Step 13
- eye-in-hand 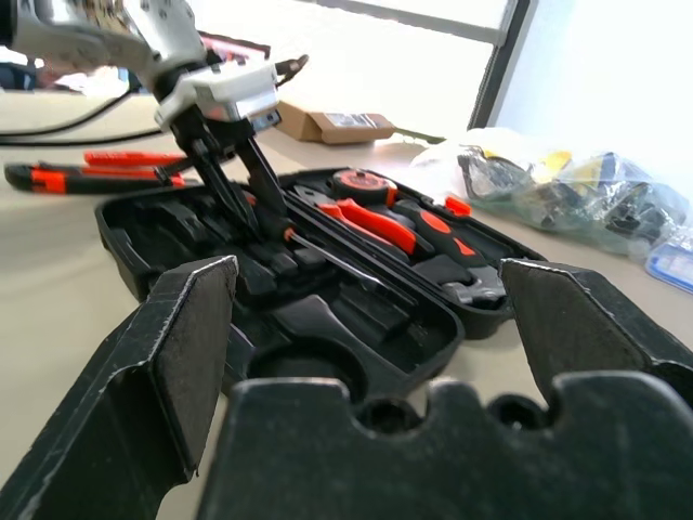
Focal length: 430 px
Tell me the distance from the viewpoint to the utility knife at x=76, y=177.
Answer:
About 36.2 cm
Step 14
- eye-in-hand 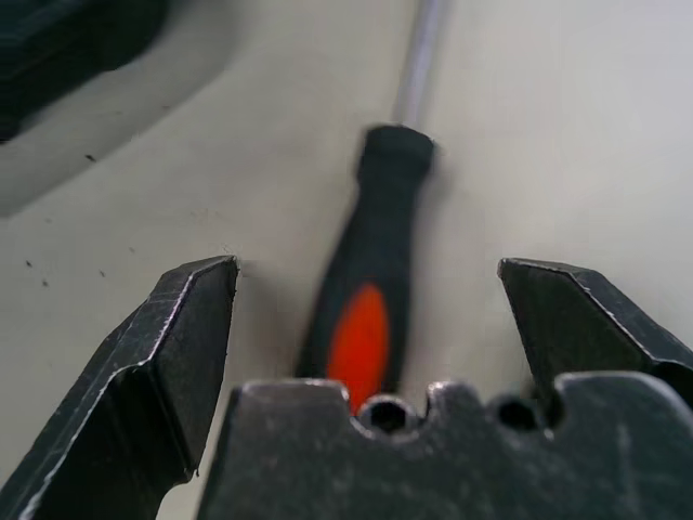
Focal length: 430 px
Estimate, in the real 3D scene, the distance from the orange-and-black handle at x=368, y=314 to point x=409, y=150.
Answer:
About 4.3 cm
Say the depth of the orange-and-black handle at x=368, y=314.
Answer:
About 9.3 cm
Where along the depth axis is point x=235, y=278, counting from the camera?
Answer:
About 10.1 cm
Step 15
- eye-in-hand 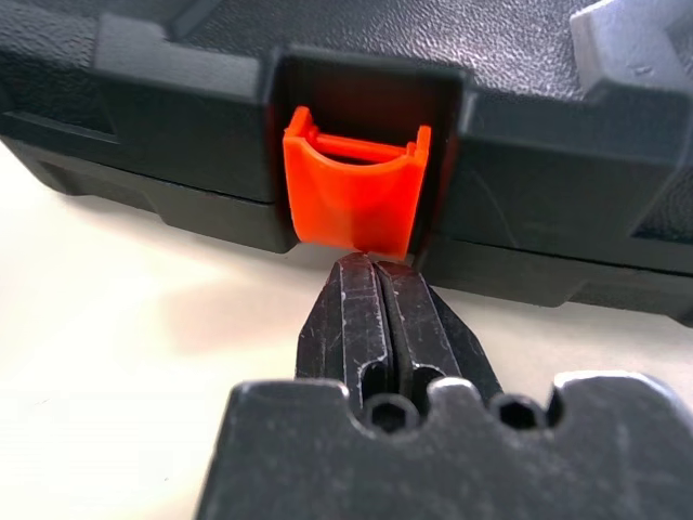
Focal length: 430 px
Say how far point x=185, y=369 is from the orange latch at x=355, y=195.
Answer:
About 7.1 cm
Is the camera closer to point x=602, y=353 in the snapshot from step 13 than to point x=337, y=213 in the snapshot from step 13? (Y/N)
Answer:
Y
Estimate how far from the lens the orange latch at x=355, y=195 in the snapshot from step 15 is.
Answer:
About 7.8 cm
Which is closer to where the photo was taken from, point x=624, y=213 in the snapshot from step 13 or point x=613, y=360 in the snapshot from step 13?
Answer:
Point x=613, y=360 in the snapshot from step 13
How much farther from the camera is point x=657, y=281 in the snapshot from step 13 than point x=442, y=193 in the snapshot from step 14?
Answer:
34.6 cm
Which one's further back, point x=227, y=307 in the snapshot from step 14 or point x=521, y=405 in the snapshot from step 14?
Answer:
Point x=227, y=307 in the snapshot from step 14
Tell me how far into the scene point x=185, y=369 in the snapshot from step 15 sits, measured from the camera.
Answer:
About 11.4 cm
